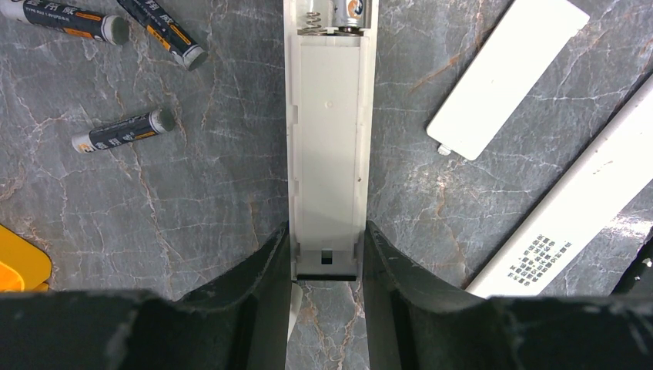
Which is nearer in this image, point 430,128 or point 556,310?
point 556,310

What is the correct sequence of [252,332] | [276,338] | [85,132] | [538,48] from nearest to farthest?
[252,332]
[276,338]
[538,48]
[85,132]

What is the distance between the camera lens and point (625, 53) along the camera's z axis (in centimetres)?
11.8

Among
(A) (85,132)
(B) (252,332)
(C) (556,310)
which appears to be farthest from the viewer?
(A) (85,132)

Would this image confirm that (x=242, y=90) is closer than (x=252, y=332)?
No

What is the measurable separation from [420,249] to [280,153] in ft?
0.25

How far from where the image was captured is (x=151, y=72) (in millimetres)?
133

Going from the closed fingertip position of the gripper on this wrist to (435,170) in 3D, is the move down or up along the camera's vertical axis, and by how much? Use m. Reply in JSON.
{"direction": "up", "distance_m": 0.025}

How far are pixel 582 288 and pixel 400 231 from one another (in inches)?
3.58

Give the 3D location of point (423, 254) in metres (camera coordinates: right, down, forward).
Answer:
(0.043, 0.032, 0.154)

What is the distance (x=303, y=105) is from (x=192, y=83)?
0.06m

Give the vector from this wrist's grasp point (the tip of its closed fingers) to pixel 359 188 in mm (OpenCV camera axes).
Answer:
(12, -18, -30)

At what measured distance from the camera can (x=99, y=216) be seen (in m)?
0.16

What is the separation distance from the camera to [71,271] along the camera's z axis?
0.17 m

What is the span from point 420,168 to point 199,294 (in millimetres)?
99

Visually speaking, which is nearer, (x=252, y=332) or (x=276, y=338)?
(x=252, y=332)

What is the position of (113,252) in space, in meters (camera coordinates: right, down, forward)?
(-0.111, 0.034, 0.168)

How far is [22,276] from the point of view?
6.22 inches

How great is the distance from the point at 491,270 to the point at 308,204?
91mm

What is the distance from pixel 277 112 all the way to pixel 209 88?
2.9 centimetres

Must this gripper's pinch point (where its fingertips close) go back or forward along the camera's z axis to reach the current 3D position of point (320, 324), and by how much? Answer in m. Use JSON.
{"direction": "forward", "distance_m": 0.025}

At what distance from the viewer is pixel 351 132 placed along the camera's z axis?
0.366ft

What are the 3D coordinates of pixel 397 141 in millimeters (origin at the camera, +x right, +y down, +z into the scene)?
(27, -18, 136)

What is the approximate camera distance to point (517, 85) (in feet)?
0.40

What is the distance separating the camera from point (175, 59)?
0.429ft

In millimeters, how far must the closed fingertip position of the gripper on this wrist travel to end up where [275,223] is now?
25

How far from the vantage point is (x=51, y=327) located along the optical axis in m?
0.03
